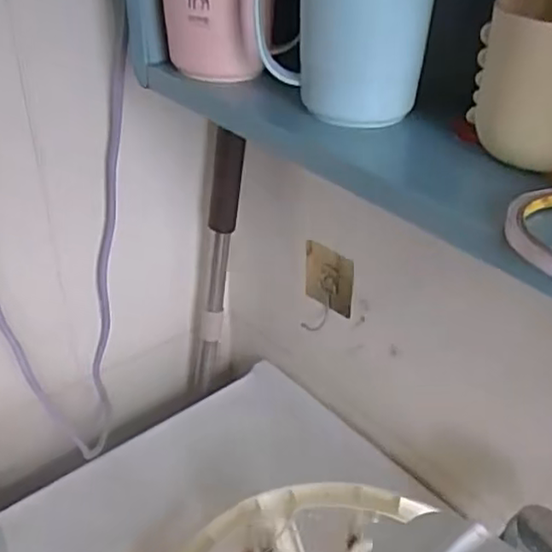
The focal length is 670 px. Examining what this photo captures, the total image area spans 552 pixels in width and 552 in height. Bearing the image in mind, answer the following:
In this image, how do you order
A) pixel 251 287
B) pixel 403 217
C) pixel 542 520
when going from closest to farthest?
pixel 403 217, pixel 542 520, pixel 251 287

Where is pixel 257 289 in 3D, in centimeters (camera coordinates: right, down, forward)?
(-2.1, 1.8, 79.1)

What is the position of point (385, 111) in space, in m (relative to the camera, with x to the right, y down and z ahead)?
(0.067, -0.098, 0.416)

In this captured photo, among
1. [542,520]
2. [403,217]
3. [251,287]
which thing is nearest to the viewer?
[403,217]

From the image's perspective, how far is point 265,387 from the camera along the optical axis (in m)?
0.79

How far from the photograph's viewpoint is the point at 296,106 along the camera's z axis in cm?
44.5

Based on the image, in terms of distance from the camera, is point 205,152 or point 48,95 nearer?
point 48,95

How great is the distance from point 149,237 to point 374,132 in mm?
365

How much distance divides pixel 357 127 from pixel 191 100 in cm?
12.6

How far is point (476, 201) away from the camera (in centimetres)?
34.8

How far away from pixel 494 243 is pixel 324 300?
0.40 meters

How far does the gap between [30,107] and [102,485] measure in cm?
38.6

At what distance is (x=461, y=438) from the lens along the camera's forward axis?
24.26 inches

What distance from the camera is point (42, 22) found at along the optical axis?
563 millimetres

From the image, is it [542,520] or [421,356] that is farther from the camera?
[421,356]

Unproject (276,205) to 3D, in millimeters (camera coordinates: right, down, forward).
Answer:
(1, -69, 681)

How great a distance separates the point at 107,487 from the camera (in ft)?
2.34

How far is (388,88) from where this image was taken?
0.41m

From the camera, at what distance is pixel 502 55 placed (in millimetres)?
353

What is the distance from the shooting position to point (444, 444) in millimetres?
634

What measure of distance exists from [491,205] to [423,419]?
0.35 metres

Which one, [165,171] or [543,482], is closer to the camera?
[543,482]

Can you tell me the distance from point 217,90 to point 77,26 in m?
0.18
